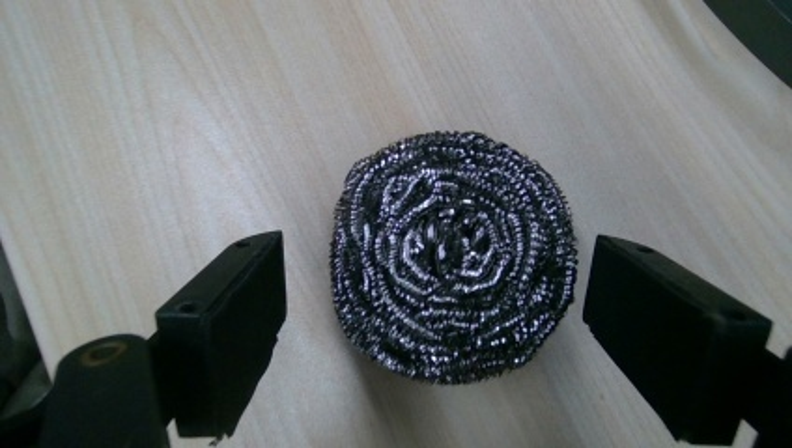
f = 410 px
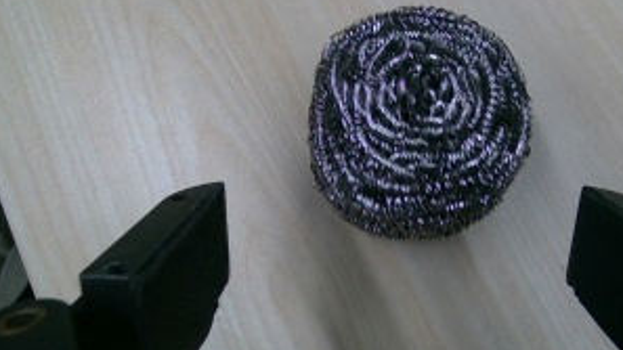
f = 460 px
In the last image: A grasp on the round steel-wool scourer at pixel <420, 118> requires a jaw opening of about 5.4 centimetres.
